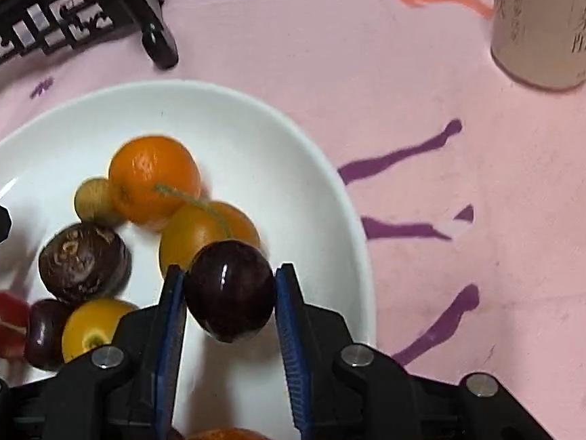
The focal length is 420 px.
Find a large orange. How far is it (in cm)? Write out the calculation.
Pixel: (154, 177)
Edge pixels: (116, 208), (186, 148)
Apparent span = √((186 − 116)² + (208 − 148)²) = 92 px
Physical span ≈ 3.9 cm
Distance = focal length × physical span / apparent span = 420 × 3.9 / 92 = 17.8 cm
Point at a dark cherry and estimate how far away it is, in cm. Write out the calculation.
Pixel: (229, 287)
Edge pixels: (214, 242), (245, 336)
Apparent span = √((245 − 214)² + (336 − 242)²) = 99 px
Physical span ≈ 2.8 cm
Distance = focal length × physical span / apparent span = 420 × 2.8 / 99 = 11.9 cm
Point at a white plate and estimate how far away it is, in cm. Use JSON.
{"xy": [259, 165], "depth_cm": 17.5}
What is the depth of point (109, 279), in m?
0.166
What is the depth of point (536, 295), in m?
0.120
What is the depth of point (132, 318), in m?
0.094
